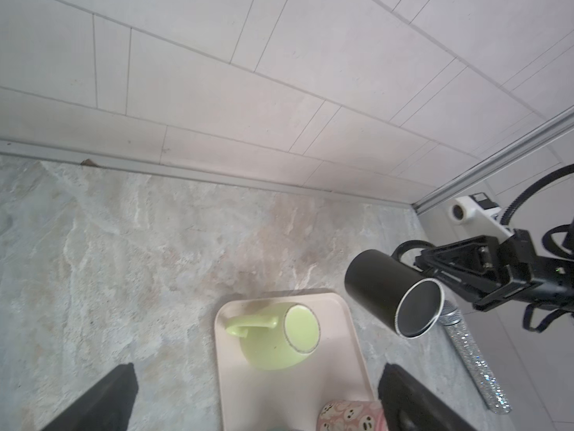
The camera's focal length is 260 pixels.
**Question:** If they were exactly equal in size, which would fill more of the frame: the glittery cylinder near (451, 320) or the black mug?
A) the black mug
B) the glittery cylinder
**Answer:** A

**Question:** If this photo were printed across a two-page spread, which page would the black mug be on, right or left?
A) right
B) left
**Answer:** A

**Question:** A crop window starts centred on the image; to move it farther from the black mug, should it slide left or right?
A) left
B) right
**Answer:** A

